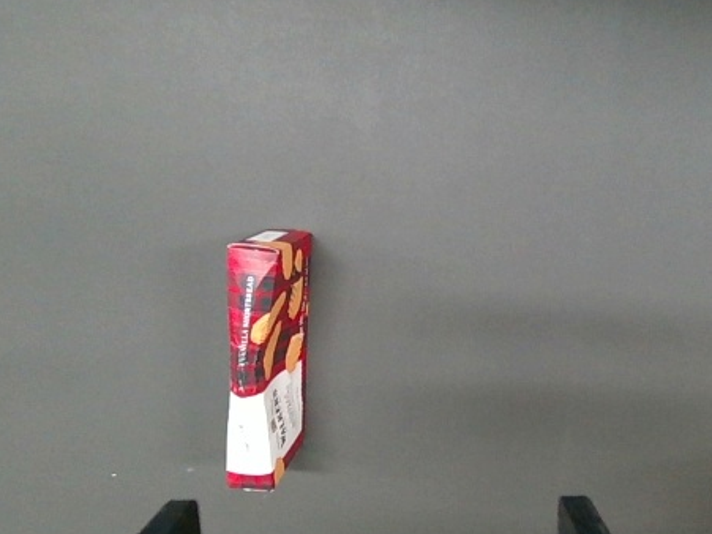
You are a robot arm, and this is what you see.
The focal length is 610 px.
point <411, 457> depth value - 573 mm.
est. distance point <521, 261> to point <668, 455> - 239 mm.
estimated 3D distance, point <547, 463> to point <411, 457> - 130 mm.
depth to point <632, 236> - 508 mm.
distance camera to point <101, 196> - 553 mm.
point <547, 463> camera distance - 559 mm.
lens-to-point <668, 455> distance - 543 mm.
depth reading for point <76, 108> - 542 mm.
